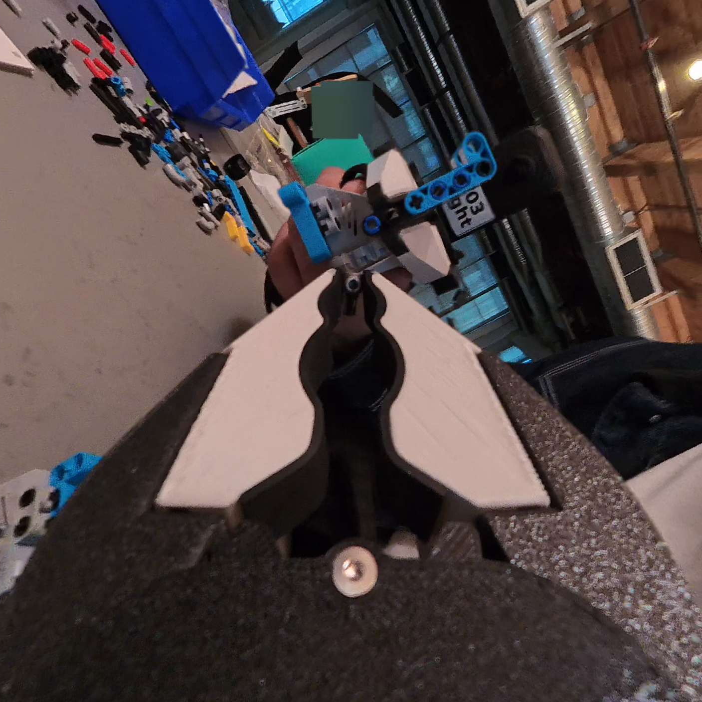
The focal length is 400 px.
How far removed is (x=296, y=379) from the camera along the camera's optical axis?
8.8cm

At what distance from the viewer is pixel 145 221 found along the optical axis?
26.9cm

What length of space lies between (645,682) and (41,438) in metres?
0.17

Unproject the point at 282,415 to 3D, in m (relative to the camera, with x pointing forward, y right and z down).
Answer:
(0.081, -0.013, 0.012)

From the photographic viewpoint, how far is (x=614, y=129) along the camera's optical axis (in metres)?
3.69

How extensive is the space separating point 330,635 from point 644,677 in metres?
0.03

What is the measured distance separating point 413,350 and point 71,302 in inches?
6.45

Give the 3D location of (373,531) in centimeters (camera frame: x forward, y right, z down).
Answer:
(32.2, 1.8, 13.5)

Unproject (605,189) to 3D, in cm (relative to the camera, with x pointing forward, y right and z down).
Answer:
(336.6, 225.3, -144.2)

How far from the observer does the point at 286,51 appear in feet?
8.45

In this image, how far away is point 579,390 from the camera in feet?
1.21

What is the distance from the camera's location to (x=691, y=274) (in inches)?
145.17

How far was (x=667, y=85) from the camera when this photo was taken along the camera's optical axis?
2.93 metres

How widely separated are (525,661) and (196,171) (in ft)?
1.43

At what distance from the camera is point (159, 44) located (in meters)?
0.39

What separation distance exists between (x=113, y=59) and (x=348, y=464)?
41.0cm

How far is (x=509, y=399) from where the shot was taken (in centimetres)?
8.3
